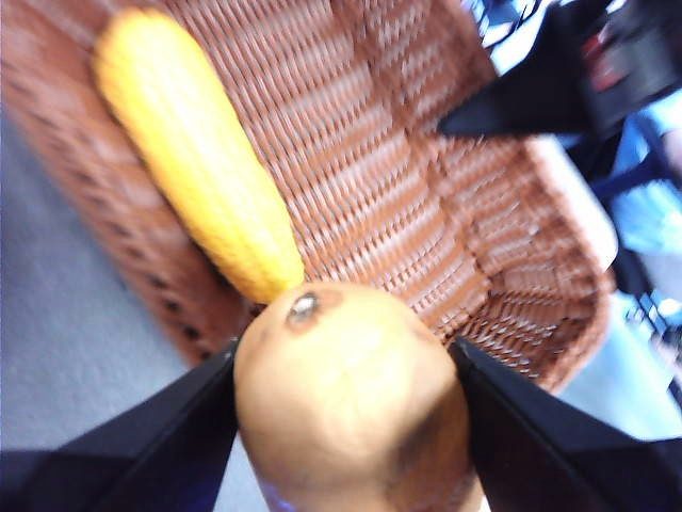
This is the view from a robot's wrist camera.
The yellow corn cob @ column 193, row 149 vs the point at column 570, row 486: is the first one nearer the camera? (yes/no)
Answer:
no
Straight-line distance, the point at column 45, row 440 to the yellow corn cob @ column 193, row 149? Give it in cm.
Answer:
Approximately 19.0cm.
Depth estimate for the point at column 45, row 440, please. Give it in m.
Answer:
About 0.280m.
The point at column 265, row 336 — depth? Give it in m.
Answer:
Approximately 0.107m.
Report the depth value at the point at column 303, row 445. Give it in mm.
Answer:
The point at column 303, row 445 sits about 97mm away.
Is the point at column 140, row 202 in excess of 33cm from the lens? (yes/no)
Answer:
no
